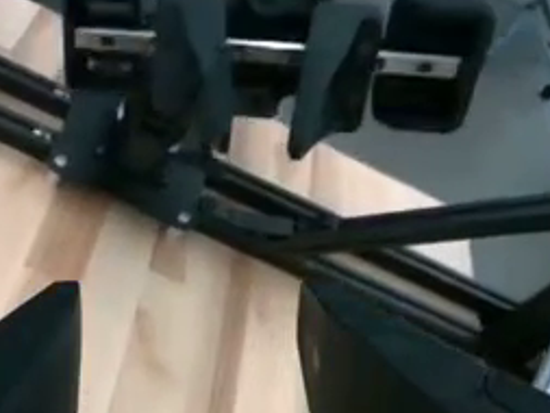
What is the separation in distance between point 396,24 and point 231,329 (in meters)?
0.296

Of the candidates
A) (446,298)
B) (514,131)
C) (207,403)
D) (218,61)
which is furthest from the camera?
(514,131)

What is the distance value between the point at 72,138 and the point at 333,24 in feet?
0.985

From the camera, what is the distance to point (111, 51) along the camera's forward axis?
31.7 centimetres

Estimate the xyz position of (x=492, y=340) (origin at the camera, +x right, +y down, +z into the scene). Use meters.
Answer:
(0.183, 0.116, 0.664)

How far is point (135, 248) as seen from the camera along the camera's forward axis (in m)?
0.538

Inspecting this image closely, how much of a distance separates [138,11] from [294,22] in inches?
2.73

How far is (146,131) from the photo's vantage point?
1.734 feet

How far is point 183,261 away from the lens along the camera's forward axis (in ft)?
1.823

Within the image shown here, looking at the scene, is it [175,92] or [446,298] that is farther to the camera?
[446,298]

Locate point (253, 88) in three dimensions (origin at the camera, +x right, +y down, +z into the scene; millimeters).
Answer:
(-11, -55, 328)

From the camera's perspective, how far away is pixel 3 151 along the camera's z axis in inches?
20.74

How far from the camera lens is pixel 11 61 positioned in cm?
56.5

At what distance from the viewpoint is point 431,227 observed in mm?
560

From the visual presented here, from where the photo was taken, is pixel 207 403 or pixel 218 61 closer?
pixel 218 61

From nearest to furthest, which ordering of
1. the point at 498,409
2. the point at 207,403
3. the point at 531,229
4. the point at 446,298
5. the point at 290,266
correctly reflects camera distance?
the point at 498,409 → the point at 207,403 → the point at 531,229 → the point at 290,266 → the point at 446,298

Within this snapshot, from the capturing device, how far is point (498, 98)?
9.940 ft

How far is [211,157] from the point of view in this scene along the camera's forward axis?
0.616m

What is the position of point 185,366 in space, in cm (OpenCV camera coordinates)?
(-6.5, 11.3, 49.9)

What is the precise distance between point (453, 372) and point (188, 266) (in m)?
0.485

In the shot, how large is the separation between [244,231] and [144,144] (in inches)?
4.37

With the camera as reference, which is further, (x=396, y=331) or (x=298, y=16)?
(x=298, y=16)

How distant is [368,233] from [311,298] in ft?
1.546
